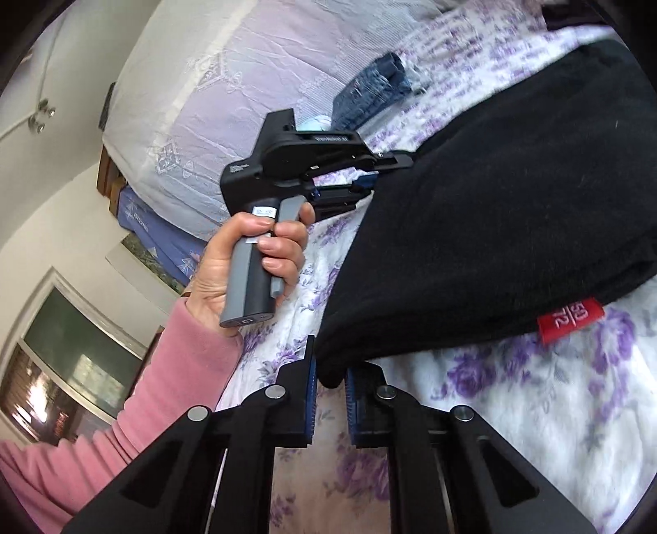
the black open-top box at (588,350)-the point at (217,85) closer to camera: Not found
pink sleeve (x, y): (179,366)
